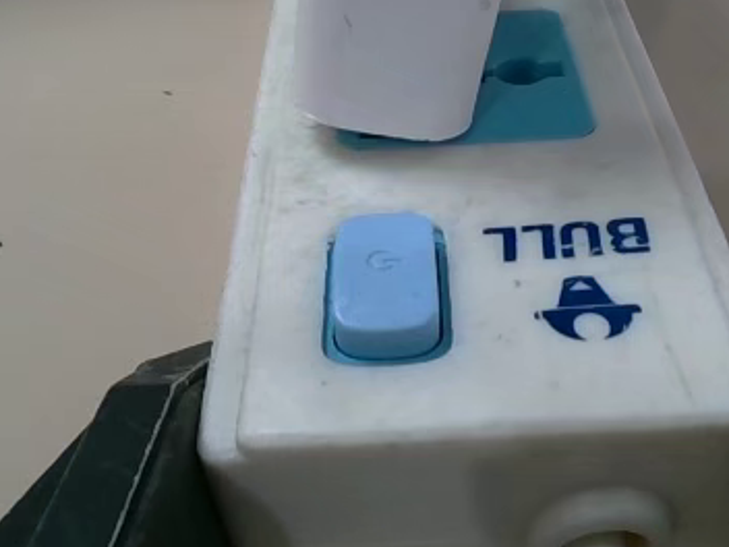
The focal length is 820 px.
How far back from the lens is the spot at pixel (541, 512), in centimetres?
7.9
Estimate the distance from the camera to the spot at pixel (442, 63). [centimetres]
9.7
What is the depth value of the spot at pixel (462, 48), in centimetres?
9.7
Tell me the distance between the camera and the spot at pixel (239, 479). [centimetres]
7.5
Which of the spot at pixel (479, 193) and the spot at pixel (703, 417) is at the greater distance from the camera?
spot at pixel (479, 193)
what depth is the spot at pixel (251, 183) at
[centimetres]
10.2
